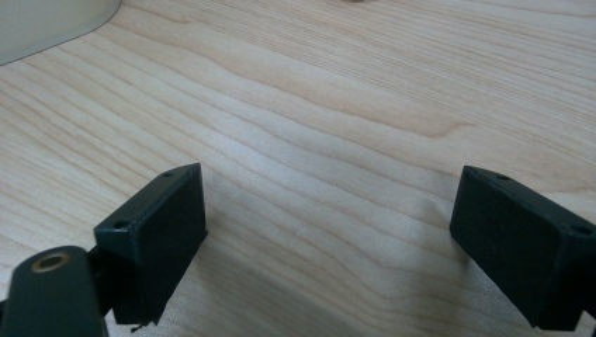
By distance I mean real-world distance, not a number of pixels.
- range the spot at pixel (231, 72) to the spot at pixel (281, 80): 23 millimeters.
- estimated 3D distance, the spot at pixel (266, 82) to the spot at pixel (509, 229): 101 millimeters.
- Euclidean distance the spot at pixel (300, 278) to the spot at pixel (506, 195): 61 millimeters.
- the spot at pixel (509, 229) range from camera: 70 millimeters.
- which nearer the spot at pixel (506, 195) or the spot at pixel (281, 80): The spot at pixel (506, 195).
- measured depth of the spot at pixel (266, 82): 131 millimeters.
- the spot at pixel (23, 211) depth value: 106 millimeters.
